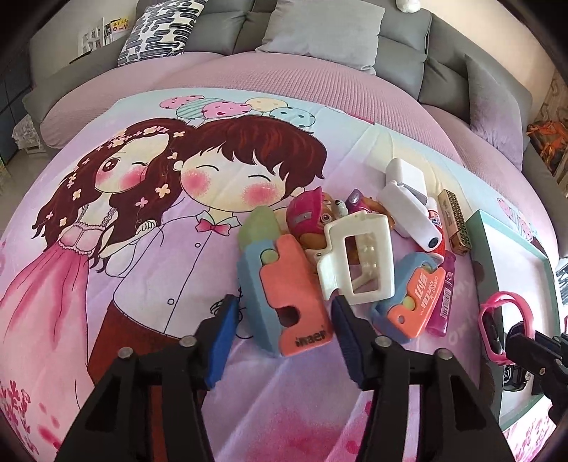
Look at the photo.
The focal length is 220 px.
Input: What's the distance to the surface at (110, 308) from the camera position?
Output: 105 mm
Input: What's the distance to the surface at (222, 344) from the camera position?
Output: 85 mm
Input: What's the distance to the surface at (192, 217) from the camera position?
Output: 152 mm
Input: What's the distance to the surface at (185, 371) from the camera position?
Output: 60 mm
